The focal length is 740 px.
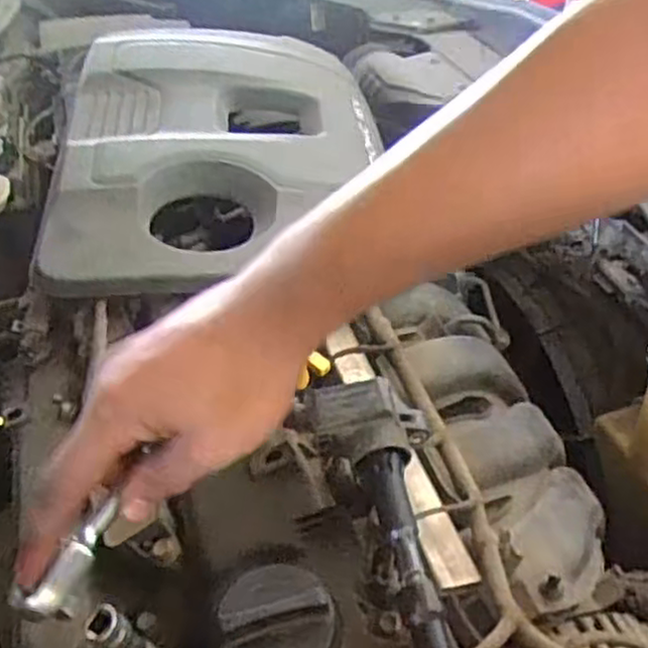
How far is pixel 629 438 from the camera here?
0.609 meters

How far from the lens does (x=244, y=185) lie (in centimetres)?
64.6

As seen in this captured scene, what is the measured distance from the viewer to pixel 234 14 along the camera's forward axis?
3.775 feet

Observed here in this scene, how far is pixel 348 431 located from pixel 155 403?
0.157 meters

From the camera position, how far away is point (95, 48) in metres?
0.849

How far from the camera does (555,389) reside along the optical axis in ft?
2.347

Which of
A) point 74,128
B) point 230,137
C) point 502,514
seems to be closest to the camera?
point 502,514

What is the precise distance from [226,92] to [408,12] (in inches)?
13.95

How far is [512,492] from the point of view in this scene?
512 millimetres

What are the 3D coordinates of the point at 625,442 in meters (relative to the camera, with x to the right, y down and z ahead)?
(0.248, 0.098, 0.612)

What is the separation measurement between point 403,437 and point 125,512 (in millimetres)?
168

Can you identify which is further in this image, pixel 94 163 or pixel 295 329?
pixel 94 163

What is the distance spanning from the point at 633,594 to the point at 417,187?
1.186ft

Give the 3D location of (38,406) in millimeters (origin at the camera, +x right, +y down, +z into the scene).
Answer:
(-213, 62, 557)

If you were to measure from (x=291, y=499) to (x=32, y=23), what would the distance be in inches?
33.15

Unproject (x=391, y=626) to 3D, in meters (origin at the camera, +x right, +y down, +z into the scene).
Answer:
(0.038, 0.168, 0.416)

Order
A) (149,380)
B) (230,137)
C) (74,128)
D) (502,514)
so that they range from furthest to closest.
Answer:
(74,128), (230,137), (502,514), (149,380)

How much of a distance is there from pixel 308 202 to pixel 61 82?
1.468 feet

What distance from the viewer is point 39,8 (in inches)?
42.36

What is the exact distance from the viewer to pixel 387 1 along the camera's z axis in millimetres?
1038

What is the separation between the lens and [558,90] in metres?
0.309

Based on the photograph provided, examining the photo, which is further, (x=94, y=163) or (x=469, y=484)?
(x=94, y=163)

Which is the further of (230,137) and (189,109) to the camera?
(189,109)
